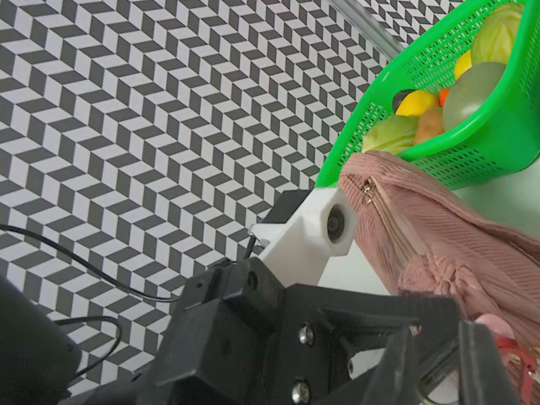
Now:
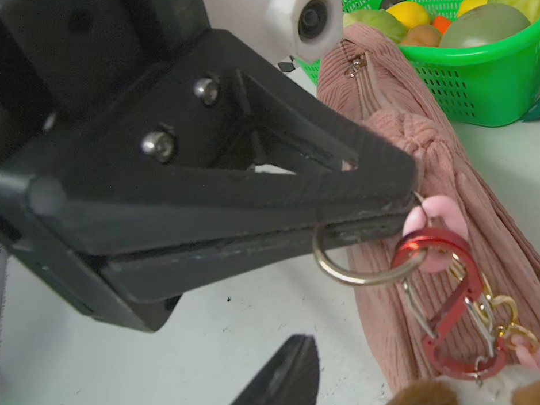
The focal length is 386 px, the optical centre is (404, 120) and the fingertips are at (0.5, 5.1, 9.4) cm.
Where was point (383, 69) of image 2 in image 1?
[392, 186]
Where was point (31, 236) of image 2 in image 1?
out of view
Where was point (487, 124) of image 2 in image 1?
[516, 170]
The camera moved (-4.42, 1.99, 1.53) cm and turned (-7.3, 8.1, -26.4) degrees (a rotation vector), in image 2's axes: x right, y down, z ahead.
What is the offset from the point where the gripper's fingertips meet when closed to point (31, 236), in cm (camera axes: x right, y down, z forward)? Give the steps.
Match in image 1: out of view, so can't triangulate
Estimated depth ≈ 9.2 cm
Right of the camera ≈ -9.0 cm
Down from the camera ≈ 2.6 cm
From the fingertips = (right, down, depth) - fingertips = (-9.0, 2.6, 9.2) - (0.5, 5.1, 9.4) = (-9.5, -2.5, -0.2) cm
Would closing now pinch that exact spot? no
